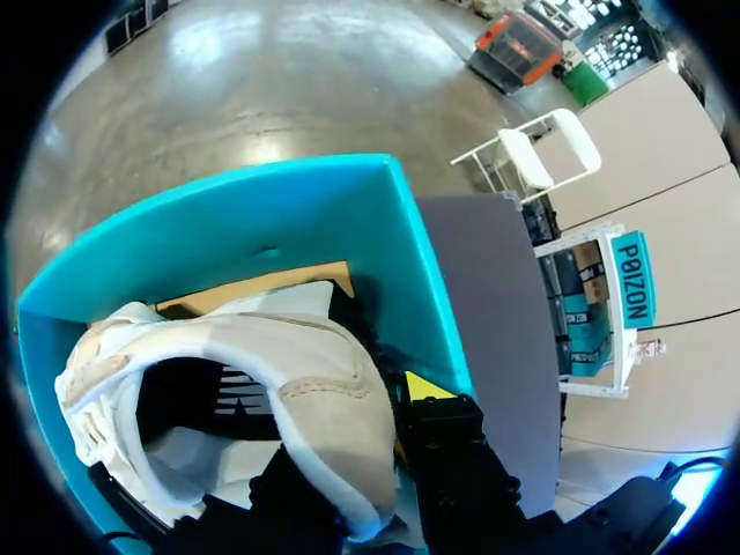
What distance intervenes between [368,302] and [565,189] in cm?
209.5

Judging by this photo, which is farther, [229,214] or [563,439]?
[563,439]

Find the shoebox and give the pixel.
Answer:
(271, 283)

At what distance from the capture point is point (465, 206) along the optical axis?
1.068 ft

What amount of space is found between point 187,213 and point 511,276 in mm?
381

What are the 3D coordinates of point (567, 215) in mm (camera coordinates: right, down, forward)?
(1471, -560, 1527)

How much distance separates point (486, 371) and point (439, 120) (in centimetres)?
180.2

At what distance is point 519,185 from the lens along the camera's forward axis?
1.673 meters

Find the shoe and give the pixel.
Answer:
(305,399)

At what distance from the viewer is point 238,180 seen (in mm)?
89

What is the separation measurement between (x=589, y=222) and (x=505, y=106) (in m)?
1.720

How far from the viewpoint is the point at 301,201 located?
4.90 inches

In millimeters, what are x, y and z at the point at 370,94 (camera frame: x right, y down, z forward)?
(-111, -1319, 1310)

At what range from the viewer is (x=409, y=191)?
0.119 meters

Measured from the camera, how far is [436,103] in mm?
1523

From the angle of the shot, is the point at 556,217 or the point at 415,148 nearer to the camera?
the point at 415,148

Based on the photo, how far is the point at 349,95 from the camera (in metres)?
1.247

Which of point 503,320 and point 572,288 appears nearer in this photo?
point 503,320

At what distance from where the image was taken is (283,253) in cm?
18.0
